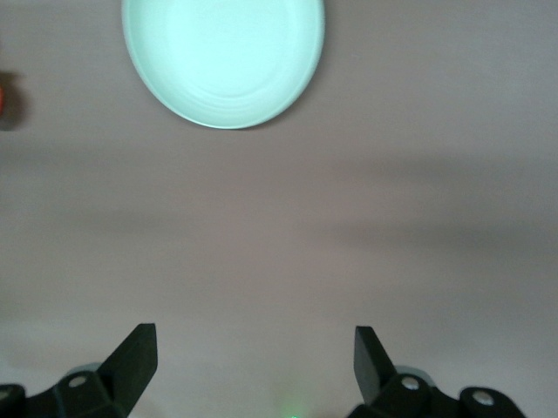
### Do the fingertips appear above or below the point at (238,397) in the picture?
The fingertips appear above the point at (238,397) in the picture.

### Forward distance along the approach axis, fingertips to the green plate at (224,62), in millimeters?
About 276 mm, forward only.

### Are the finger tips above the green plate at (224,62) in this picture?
No.

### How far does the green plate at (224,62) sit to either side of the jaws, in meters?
0.056 m left, more or less.

